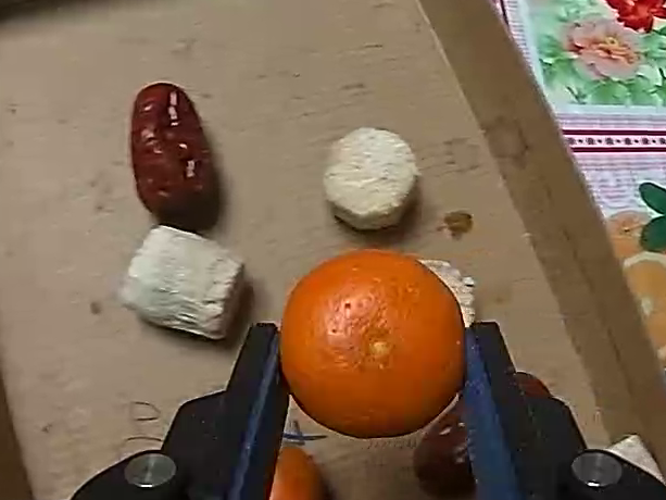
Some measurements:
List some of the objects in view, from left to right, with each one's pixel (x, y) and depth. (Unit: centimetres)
dried red date: [175, 175]; 20.4 cm
dried red date: [441, 462]; 18.7 cm

